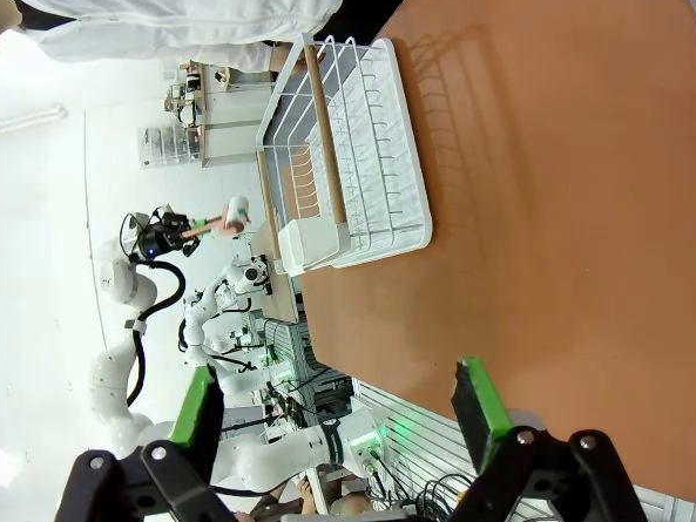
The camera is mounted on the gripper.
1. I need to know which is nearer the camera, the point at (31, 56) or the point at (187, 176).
The point at (31, 56).
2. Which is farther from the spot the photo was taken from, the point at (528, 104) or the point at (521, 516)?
The point at (521, 516).
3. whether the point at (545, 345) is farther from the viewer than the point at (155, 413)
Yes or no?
No.
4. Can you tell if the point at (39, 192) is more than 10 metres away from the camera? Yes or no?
No.
